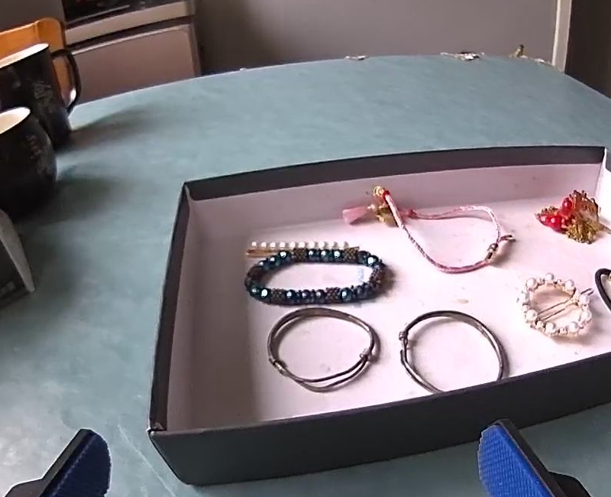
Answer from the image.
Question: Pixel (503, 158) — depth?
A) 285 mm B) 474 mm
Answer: A) 285 mm

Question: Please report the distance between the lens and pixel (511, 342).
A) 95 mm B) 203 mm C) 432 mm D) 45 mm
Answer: B) 203 mm

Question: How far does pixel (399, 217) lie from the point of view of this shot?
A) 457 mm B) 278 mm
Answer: B) 278 mm

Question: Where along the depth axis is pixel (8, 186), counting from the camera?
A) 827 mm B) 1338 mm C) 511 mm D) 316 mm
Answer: D) 316 mm

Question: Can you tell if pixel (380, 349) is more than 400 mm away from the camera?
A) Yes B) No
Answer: B) No

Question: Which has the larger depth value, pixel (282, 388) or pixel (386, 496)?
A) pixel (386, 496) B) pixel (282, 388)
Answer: B) pixel (282, 388)

